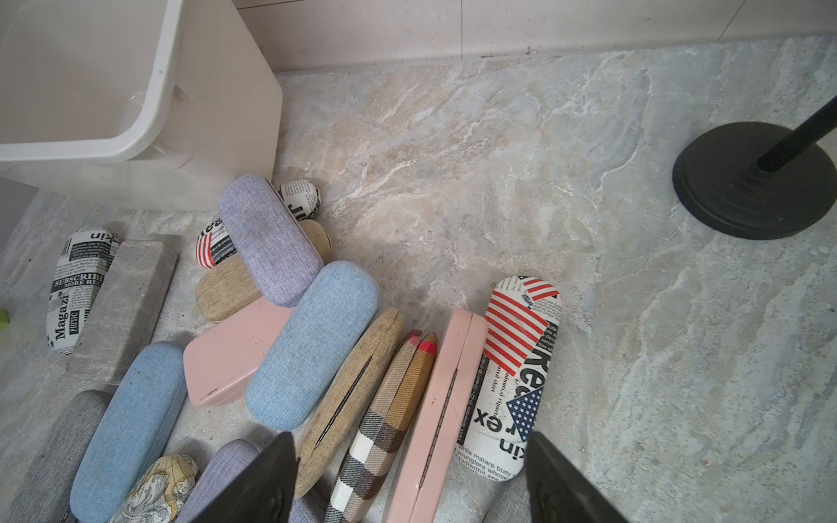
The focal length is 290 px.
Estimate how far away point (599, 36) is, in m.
0.381
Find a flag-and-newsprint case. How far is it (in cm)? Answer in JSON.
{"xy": [512, 376], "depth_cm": 23.5}
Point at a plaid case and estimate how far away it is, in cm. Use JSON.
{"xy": [384, 420], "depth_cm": 22.3}
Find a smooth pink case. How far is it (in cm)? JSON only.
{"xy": [446, 398], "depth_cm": 20.8}
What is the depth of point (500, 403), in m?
0.231
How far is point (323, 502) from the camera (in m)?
0.260
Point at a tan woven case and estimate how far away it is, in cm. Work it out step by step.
Position in the image: (351, 394)
Edge pixels: (327, 392), (362, 413)
Span in the image = sqrt((362 - 327)^2 + (413 - 392)^2) = 41 px
Real span: about 3.2 cm
Distance = focal length * real span / span in the image = 290 * 3.2 / 41 = 22.6 cm
